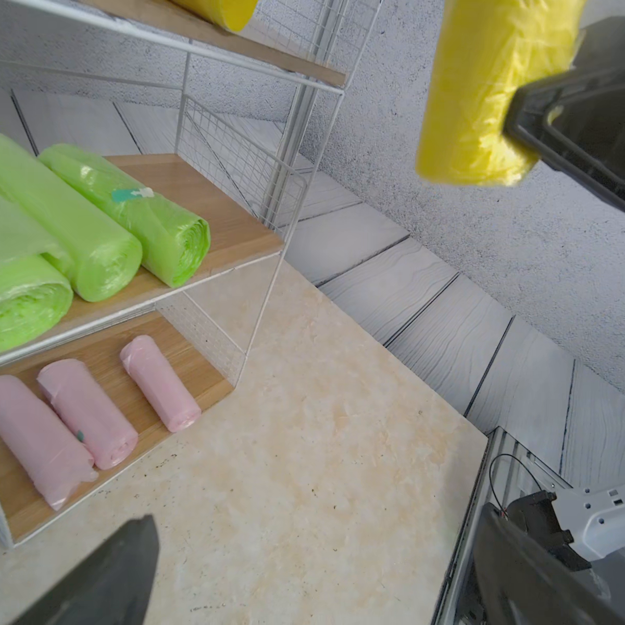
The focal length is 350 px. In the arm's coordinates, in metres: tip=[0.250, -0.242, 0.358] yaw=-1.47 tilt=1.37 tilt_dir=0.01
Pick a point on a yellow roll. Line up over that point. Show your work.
Yellow roll: at (508, 42)
Where the gripper would land: below the image
Gap right in the image ≈ 0.035 m
Gap up in the image ≈ 0.125 m
Image right, in the arm's axes = (cos(yaw), sin(yaw)) = (cos(-1.47), sin(-1.47)) = (0.101, -0.995)
Image up, in the arm's axes = (-sin(yaw), cos(yaw)) = (0.995, 0.101)
Move = gap right × image right + gap up × image up = 0.035 × (0.101, -0.995) + 0.125 × (0.995, 0.101) = (0.128, -0.022) m
Goal = tip + move = (0.250, -0.242) + (0.128, -0.022) = (0.378, -0.264) m
Length of the move = √(0.128² + (-0.022)²) = 0.130 m
Already lined up (within 0.02 m)? 0.130 ≥ 0.02, so no
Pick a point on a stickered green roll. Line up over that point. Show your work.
Stickered green roll: at (174, 233)
Where the gripper would land: below the image
Gap right in the image ≈ -0.084 m
Gap up in the image ≈ 0.194 m
Image right, in the arm's axes = (cos(yaw), sin(yaw)) = (cos(-1.47), sin(-1.47)) = (0.101, -0.995)
Image up, in the arm's axes = (-sin(yaw), cos(yaw)) = (0.995, 0.101)
Move = gap right × image right + gap up × image up = -0.084 × (0.101, -0.995) + 0.194 × (0.995, 0.101) = (0.185, 0.103) m
Goal = tip + move = (0.250, -0.242) + (0.185, 0.103) = (0.435, -0.139) m
Length of the move = √(0.185² + 0.103²) = 0.212 m
Already lined up (within 0.02 m)? 0.212 ≥ 0.02, so no
